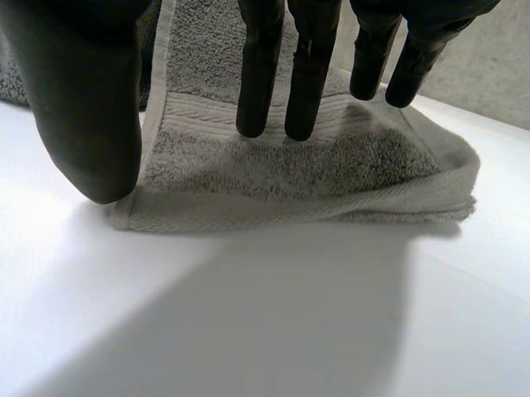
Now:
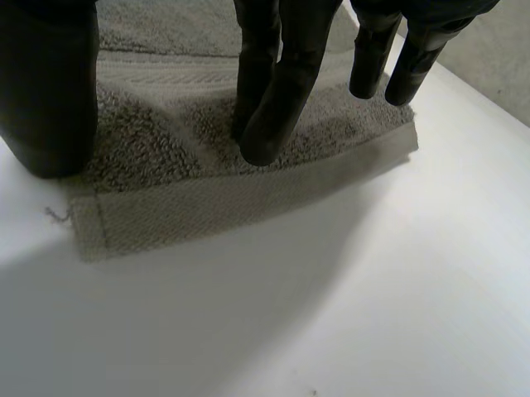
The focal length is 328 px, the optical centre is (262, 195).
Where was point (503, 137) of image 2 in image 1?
out of view
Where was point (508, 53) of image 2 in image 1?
out of view
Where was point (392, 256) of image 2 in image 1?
out of view
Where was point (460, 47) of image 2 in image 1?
[481, 89]
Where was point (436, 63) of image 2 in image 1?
[462, 109]
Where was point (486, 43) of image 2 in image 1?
[509, 80]
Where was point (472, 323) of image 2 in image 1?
out of view
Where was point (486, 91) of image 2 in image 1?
[526, 124]
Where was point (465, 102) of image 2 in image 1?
out of view
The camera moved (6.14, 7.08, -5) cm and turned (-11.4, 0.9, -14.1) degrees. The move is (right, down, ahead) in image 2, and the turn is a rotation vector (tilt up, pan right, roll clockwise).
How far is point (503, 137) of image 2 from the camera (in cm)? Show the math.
Match in image 1: out of view, so can't triangulate
Estimated depth ~ 37.9 cm
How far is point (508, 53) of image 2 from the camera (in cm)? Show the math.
Match in image 1: out of view, so can't triangulate
Estimated depth ~ 53.1 cm
